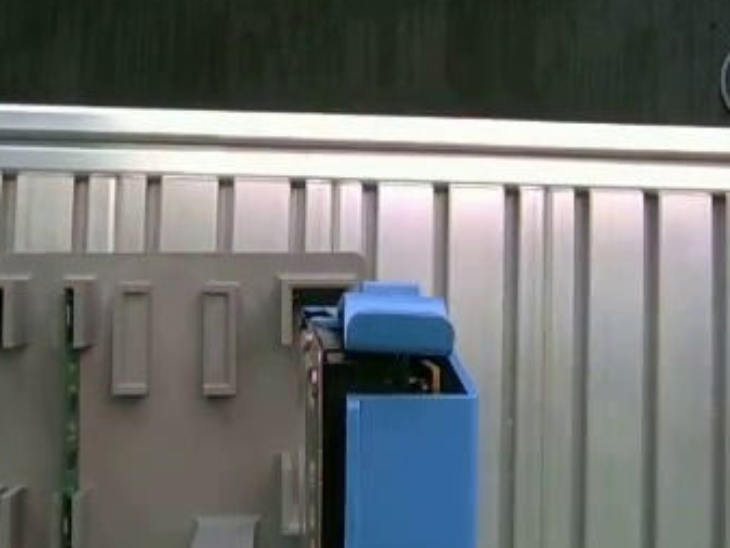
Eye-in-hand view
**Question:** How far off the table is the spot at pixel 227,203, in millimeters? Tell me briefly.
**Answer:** Its height is 0 millimeters.

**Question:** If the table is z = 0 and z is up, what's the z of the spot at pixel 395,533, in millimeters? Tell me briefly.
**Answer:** Its height is 349 millimeters.

